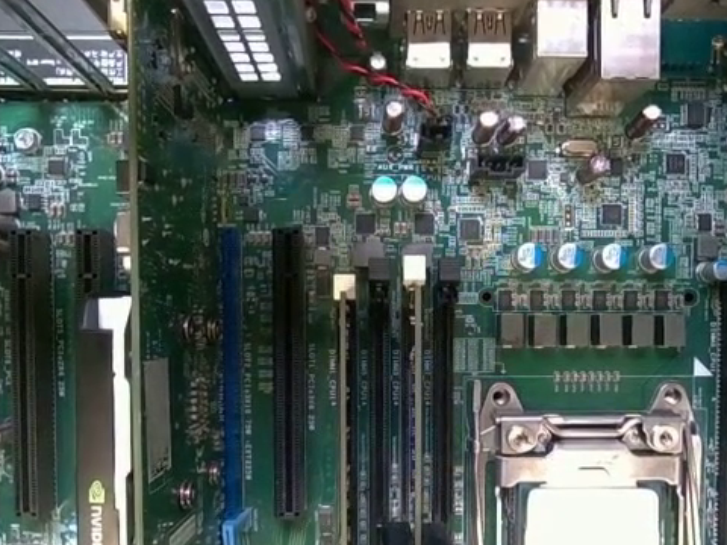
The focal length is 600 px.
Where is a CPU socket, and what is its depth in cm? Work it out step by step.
Pixel: (591, 504)
Edge pixels: (474, 506), (703, 506)
Apparent size = 703 - 474 = 229 px
Actual size ≈ 7.4 cm
Distance = focal length · actual size / apparent size = 600 · 7.4 / 229 = 19.4 cm
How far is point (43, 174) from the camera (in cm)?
19.0
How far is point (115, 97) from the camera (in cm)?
19.0
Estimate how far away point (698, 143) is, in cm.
19.1
